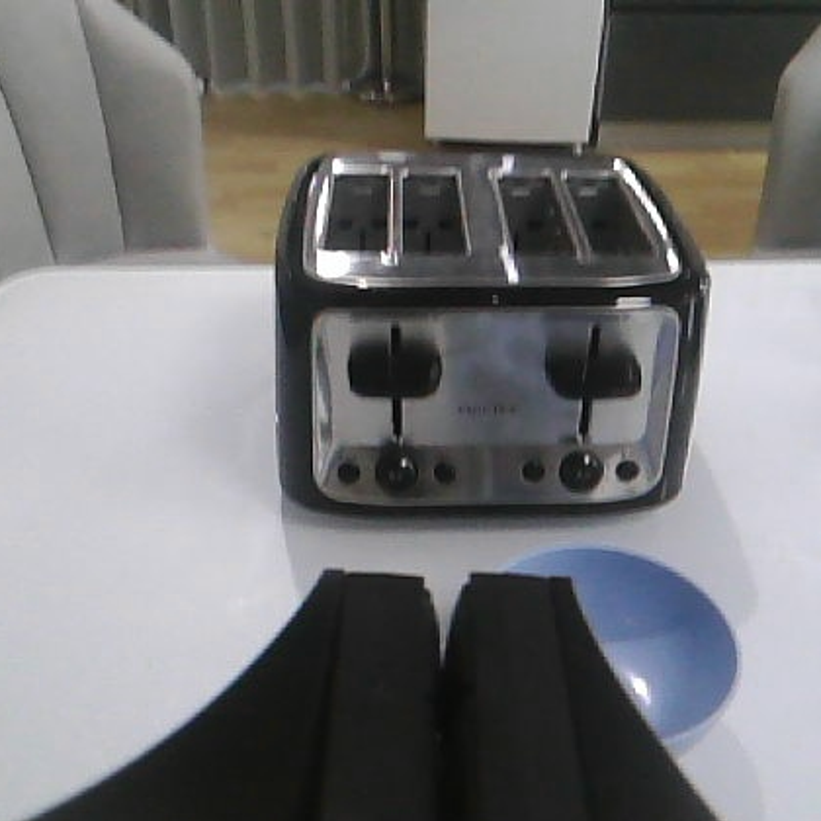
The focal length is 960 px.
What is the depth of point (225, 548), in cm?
60.2
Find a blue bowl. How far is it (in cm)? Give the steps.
Pixel: (669, 646)
Opposite edges: (577, 548), (720, 708)
Size in pixels = √((720 - 577)² + (708 - 548)²) = 215 px
Real size ≈ 11.4 cm
Depth = focal length × real size / size in pixels = 960 × 11.4 / 215 = 50.9 cm
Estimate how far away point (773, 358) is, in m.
0.809
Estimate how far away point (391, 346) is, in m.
0.542
